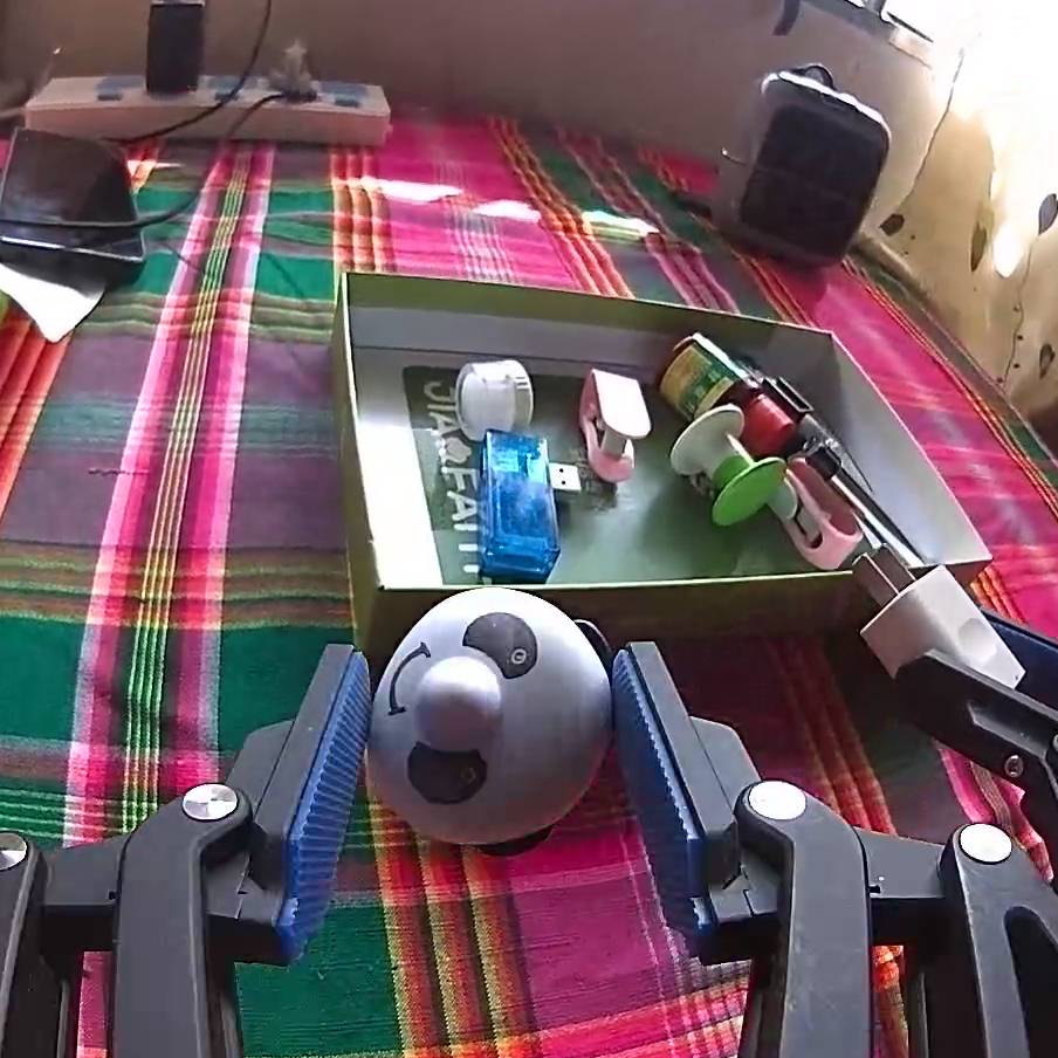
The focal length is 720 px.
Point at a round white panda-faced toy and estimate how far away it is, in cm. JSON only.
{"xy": [489, 708], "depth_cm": 10.5}
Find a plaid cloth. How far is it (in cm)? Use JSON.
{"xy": [28, 592], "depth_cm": 17.3}
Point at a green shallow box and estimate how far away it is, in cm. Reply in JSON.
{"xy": [412, 350], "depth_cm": 28.6}
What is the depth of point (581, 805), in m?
0.172
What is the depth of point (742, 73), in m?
0.565
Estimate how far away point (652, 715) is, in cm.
9.7
